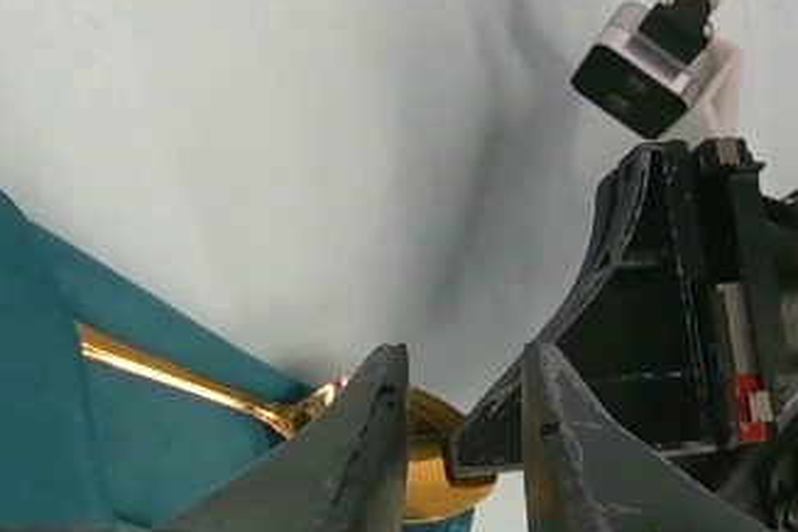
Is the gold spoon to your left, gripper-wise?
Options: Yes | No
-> Yes
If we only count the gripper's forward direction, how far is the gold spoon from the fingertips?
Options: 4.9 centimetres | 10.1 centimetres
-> 4.9 centimetres
